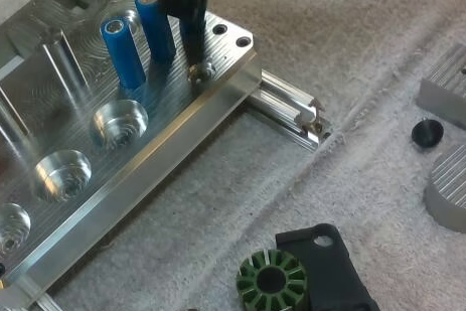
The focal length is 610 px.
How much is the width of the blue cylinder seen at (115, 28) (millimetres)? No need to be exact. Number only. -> 17
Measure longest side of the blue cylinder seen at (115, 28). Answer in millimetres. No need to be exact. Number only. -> 49
